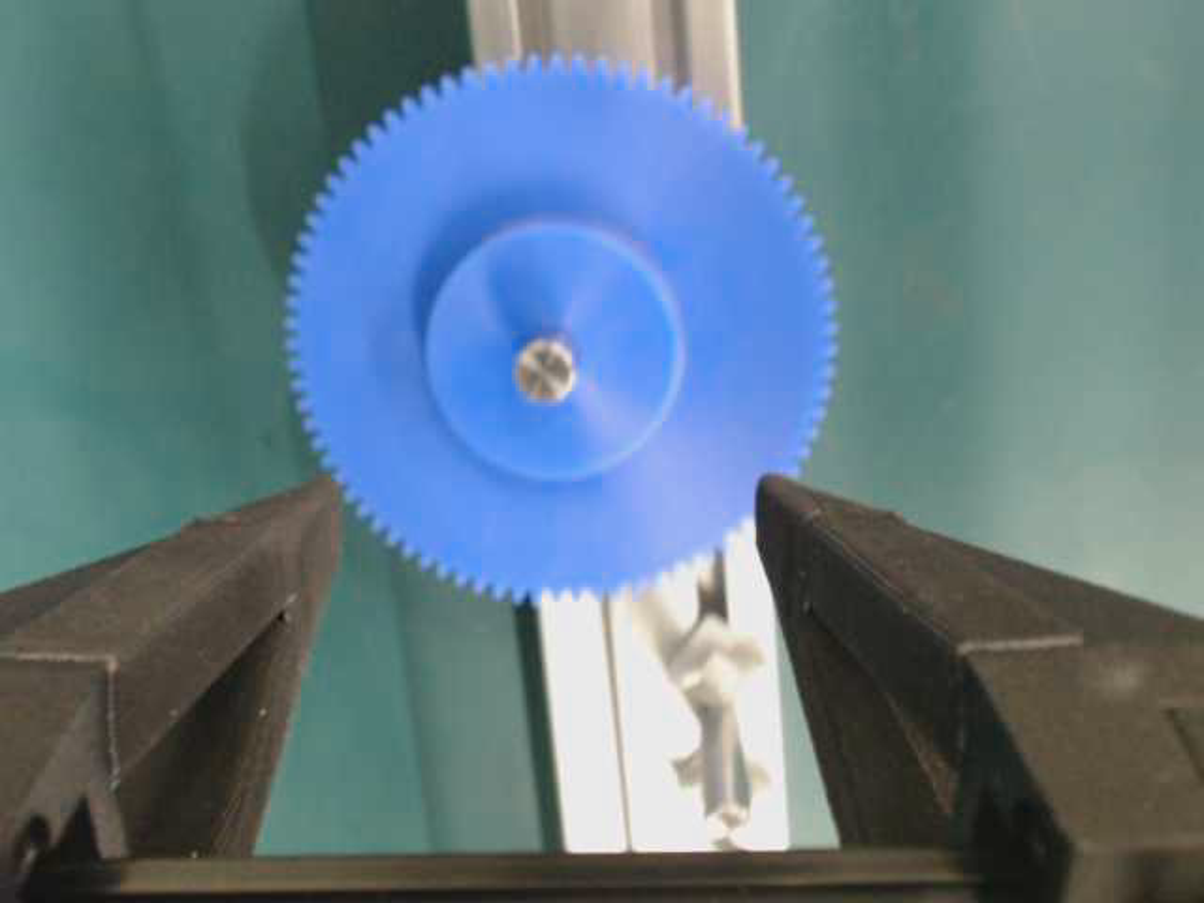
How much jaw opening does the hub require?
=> Approximately 56 mm
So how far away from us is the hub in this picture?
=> Approximately 242 mm
